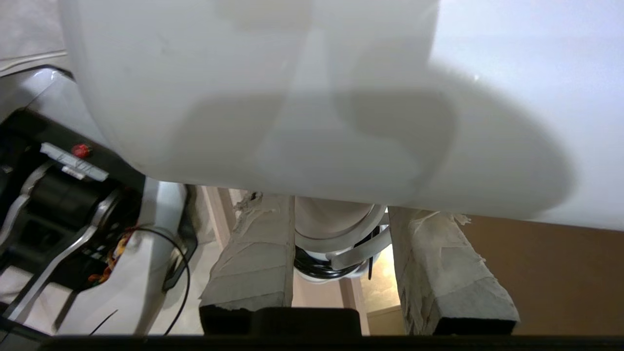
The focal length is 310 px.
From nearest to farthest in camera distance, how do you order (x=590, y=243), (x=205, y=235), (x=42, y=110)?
1. (x=590, y=243)
2. (x=42, y=110)
3. (x=205, y=235)

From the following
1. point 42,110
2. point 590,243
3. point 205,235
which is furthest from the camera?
point 205,235

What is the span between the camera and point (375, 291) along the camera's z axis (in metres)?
0.837

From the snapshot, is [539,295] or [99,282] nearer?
[539,295]

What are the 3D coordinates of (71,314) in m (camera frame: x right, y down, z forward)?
(-0.528, 0.307, 0.674)

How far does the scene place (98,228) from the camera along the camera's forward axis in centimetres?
72.0

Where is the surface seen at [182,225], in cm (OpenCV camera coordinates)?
(-30.6, 11.9, 72.3)

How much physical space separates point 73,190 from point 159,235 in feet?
0.705

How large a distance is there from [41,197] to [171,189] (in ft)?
0.937

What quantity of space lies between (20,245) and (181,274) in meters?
0.346

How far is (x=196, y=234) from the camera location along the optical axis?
2.504ft

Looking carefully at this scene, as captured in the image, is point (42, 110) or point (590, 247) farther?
point (42, 110)

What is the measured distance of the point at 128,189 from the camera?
0.694m

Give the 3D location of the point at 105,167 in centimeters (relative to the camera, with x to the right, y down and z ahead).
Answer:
(-44.2, -1.2, 65.8)

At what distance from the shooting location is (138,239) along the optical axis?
68.6 centimetres

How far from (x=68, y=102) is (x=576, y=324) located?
85.3 cm

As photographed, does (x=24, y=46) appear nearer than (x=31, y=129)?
No

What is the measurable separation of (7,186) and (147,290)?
0.372m

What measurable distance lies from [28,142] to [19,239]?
0.713 ft

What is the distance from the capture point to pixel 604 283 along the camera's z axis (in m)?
0.253

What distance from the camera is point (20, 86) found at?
607mm

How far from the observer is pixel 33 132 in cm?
62.8

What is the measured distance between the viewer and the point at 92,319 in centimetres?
68.1
